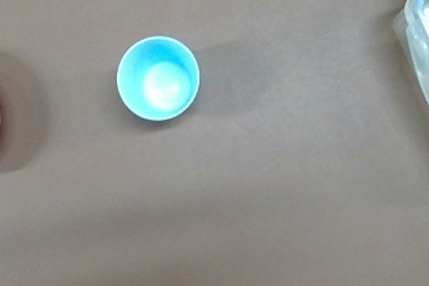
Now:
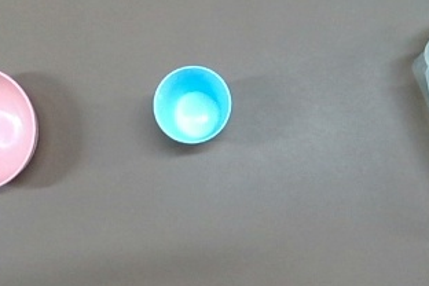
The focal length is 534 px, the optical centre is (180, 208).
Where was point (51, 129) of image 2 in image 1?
[14, 110]
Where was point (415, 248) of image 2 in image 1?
[401, 215]
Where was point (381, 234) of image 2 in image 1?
[365, 203]
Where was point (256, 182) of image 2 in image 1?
[232, 155]
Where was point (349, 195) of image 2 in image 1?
[331, 164]
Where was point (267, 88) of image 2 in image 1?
[239, 55]
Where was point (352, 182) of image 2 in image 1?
[333, 150]
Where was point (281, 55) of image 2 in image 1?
[253, 18]
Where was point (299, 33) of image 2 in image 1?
out of view
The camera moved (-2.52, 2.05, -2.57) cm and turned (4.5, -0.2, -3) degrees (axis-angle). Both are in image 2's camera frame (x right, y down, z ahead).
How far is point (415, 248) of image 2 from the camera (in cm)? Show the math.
Match in image 1: (401, 215)
Lens distortion: small
Corrected for the turn = (401, 215) rotated by (-4.5, 0.2, 3) degrees = (403, 269)
Shift in y = 269 - 248 = 21 px
Pixels from centre = 269 - 208 = 61 px
Depth = (focal length × move down - pixels from centre × move ahead) / shift = (534 × 2.05 - 61 × (-2.57)) / 21 = (1094.7 - (-156.77)) / 21 = 1251.47 / 21 = 59.6 cm
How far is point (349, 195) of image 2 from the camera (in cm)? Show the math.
Match in image 1: (331, 164)
Lens distortion: small
Corrected for the turn = (331, 164) rotated by (-4.5, 0.2, 3) degrees = (334, 214)
Shift in y = 214 - 195 = 19 px
Pixels from centre = 214 - 208 = 6 px
Depth = (focal length × move down - pixels from centre × move ahead) / shift = (534 × 2.05 - 6 × (-2.57)) / 19 = (1094.7 - (-15.42)) / 19 = 1110.12 / 19 = 58.4 cm
